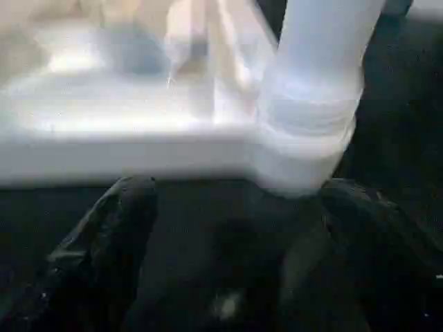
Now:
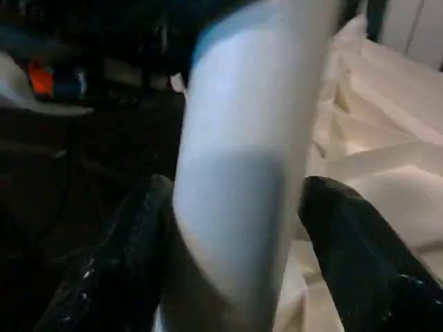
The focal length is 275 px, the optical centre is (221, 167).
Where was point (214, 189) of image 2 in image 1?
out of view
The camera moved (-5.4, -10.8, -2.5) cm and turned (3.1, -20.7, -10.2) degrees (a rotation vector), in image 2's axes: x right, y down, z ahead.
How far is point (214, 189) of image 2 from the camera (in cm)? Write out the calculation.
Match in image 1: out of view, so can't triangulate
Depth ~ 7.5 cm
